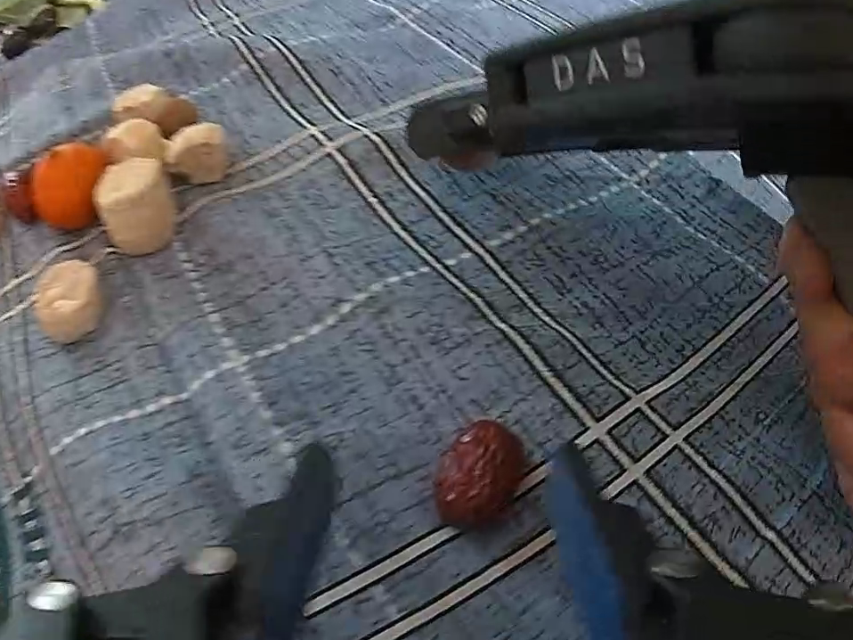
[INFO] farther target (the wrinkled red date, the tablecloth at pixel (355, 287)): the tablecloth
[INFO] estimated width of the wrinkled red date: 2.0 centimetres
